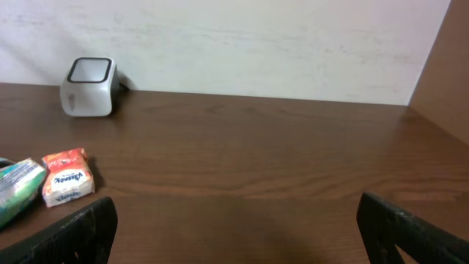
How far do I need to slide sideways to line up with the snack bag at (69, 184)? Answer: left by 0.194 meters
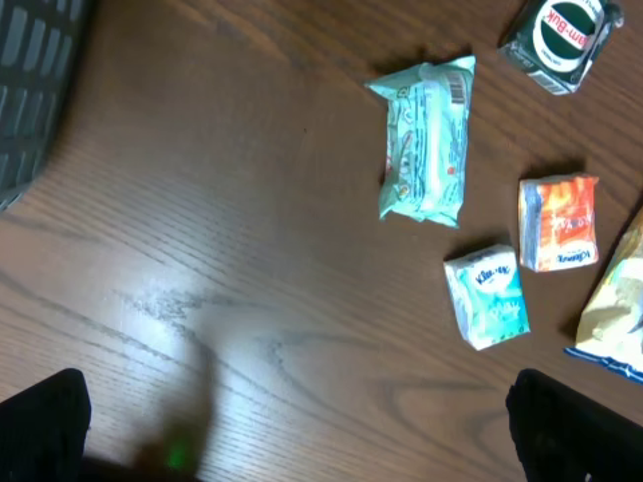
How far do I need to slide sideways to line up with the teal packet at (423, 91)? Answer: right by 0.089 meters
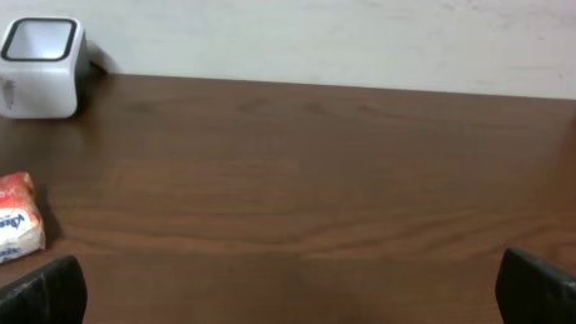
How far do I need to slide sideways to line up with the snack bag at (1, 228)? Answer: left by 0.197 meters
